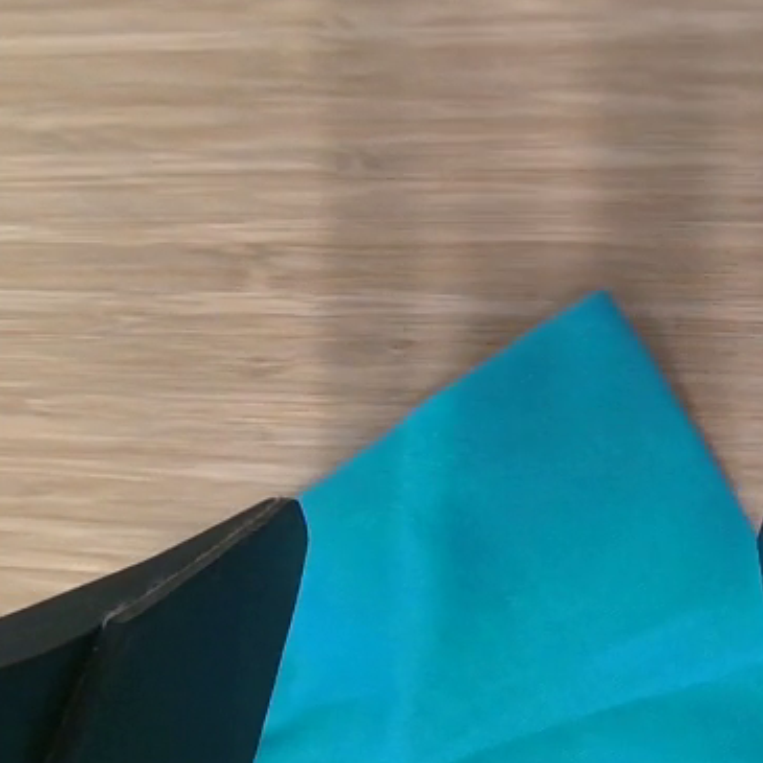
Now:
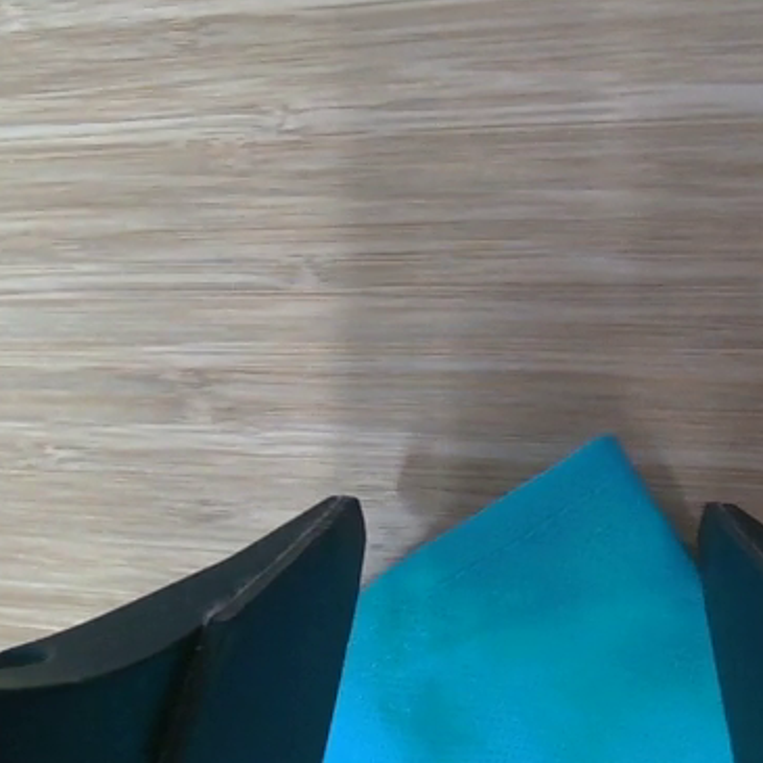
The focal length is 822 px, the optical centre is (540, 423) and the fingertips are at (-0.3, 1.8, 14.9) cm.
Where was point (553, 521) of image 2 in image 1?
[556, 363]
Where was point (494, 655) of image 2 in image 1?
[504, 479]
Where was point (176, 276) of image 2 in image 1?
[243, 165]
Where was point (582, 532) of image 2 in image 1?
[581, 371]
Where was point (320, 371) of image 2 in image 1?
[363, 243]
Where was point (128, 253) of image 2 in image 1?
[201, 145]
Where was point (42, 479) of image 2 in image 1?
[112, 343]
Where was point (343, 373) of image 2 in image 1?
[383, 245]
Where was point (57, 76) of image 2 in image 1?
out of view
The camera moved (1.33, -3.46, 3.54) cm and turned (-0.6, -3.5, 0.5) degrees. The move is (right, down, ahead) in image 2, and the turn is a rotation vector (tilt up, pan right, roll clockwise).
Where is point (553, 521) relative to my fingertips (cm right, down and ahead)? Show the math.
Same point in image 1: (556, 363)
Lens distortion: small
Corrected for the turn = (556, 363) rotated by (0.6, 3.5, -0.5) degrees = (606, 354)
Parallax in y = 354 - 521 = -167 px
Pixels from centre = 354 - 423 = -69 px
Depth = (focal length · move down - pixels from centre · move ahead) / parallax = (822 · (-3.46) - (-69) · 3.54) / (-167) = (-2844.12 - (-244.26)) / (-167) = -2599.86 / (-167) = 15.6 cm
Right of the camera = (x - centre x) · depth / focal length = (553 - 540) · 15.6 / 822 = 0.2 cm
Down from the camera = (y - centre y) · depth / focal length = (521 - 423) · 15.6 / 822 = 1.9 cm
From the fingertips = (right, down, depth) - fingertips = (0.2, 1.9, 15.6) - (-0.3, 1.8, 14.9) = (0.5, 0.1, 0.7) cm
Would closing now pinch that exact spot? yes
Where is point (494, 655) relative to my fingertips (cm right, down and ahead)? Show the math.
Same point in image 1: (504, 479)
Lens distortion: small
Corrected for the turn = (504, 479) rotated by (0.6, 3.5, -0.5) degrees = (555, 470)
Parallax in y = 470 - 655 = -185 px
Pixels from centre = 470 - 423 = 47 px
Depth = (focal length · move down - pixels from centre · move ahead) / parallax = (822 · (-3.46) - 47 · 3.54) / (-185) = (-2844.12 - 166.38) / (-185) = -3010.5 / (-185) = 16.3 cm
Right of the camera = (x - centre x) · depth / focal length = (494 - 540) · 16.3 / 822 = -0.9 cm
Down from the camera = (y - centre y) · depth / focal length = (655 - 423) · 16.3 / 822 = 4.6 cm
From the fingertips = (right, down, depth) - fingertips = (-0.9, 4.6, 16.3) - (-0.3, 1.8, 14.9) = (-0.6, 2.8, 1.4) cm
Would closing now pinch that exact spot? no
